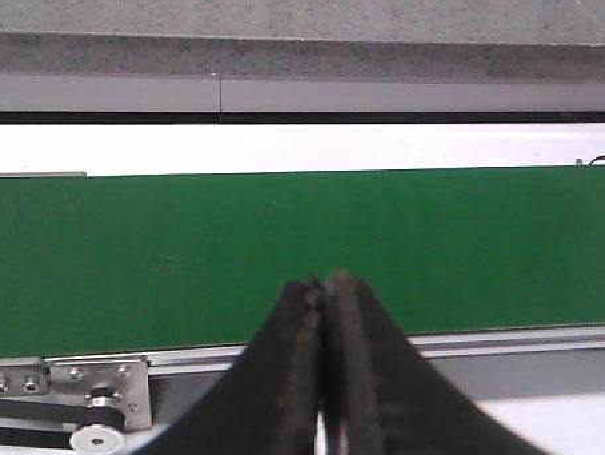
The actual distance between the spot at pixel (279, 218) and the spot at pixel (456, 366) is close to 15.5 centimetres.
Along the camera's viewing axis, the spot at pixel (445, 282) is 40.7 centimetres out.
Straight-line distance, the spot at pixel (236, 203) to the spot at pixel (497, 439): 38.6 centimetres.
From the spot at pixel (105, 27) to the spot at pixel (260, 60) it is 13.7 centimetres.
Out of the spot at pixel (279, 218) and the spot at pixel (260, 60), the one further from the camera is the spot at pixel (260, 60).
